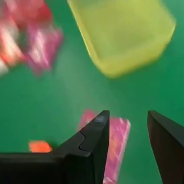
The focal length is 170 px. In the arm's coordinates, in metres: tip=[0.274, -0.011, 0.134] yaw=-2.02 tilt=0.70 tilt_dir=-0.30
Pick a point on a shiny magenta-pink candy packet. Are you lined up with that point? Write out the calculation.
Shiny magenta-pink candy packet: pixel (117, 134)
Where the gripper would land if it went straight down: (137, 136)
Gap right in the image ≈ -0.029 m
Gap up in the image ≈ 0.004 m
Image right, in the arm's axes = (cos(yaw), sin(yaw)) = (cos(-2.02), sin(-2.02)) = (-0.434, -0.901)
Image up, in the arm's axes = (-sin(yaw), cos(yaw)) = (0.901, -0.434)
Move = gap right × image right + gap up × image up = -0.029 × (-0.434, -0.901) + 0.004 × (0.901, -0.434) = (0.016, 0.024) m
New position = tip + move = (0.274, -0.011) + (0.016, 0.024) = (0.290, 0.013) m
Length of the move = √(0.016² + 0.024²) = 0.029 m
Lined up (within 0.02 m)? 0.029 ≥ 0.02, so no
